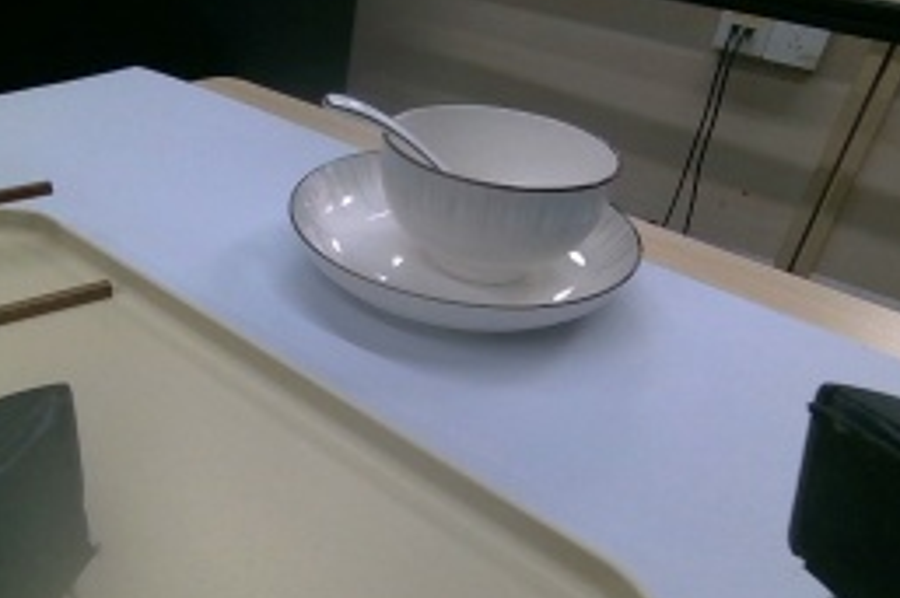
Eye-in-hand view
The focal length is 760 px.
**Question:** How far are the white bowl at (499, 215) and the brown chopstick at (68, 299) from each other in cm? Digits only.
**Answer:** 19.6

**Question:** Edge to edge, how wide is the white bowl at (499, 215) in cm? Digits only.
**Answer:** 9.7

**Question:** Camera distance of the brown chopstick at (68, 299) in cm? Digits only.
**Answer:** 34.4

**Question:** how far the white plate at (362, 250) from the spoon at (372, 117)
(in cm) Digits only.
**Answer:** 7.0

